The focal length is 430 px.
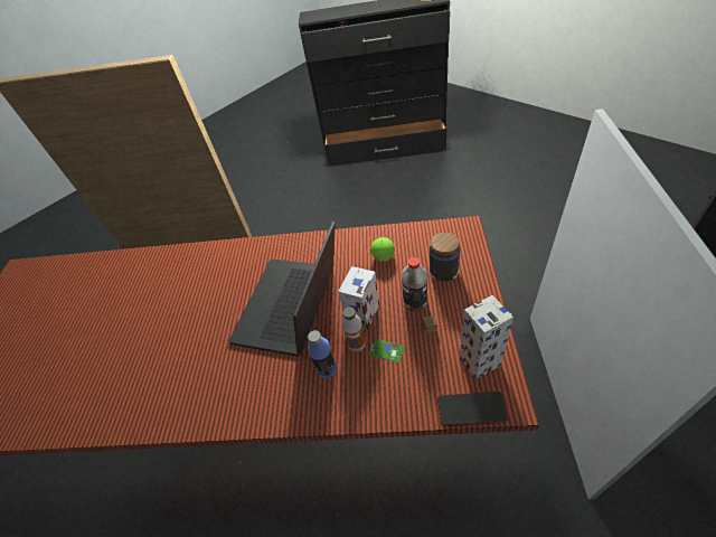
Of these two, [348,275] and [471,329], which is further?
[348,275]

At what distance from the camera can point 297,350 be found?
114.1 centimetres

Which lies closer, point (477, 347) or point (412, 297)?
point (477, 347)

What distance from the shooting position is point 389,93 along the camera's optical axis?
2.628 meters

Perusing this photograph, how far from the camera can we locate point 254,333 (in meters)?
1.222

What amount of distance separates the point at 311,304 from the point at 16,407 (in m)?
0.864

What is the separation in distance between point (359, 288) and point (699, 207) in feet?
7.006

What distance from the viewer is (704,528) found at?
1347mm

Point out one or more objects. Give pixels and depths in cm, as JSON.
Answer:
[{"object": "card", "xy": [386, 350], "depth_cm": 114.6}, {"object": "phone", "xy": [472, 408], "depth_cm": 100.7}, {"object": "box", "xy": [360, 294], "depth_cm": 109.6}, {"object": "bottle", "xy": [414, 285], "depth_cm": 112.9}]

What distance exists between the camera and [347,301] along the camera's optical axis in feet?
3.710

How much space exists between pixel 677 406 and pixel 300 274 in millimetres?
1010

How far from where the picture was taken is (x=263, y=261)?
1.427 meters

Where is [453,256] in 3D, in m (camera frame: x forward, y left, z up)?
(1.193, -0.268, 0.033)

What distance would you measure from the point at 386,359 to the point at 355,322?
14.5 centimetres

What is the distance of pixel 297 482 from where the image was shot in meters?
1.588

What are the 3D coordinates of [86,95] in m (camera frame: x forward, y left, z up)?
(1.789, 1.138, 0.725)

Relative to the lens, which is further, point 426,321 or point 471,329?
point 426,321

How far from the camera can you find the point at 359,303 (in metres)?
1.114
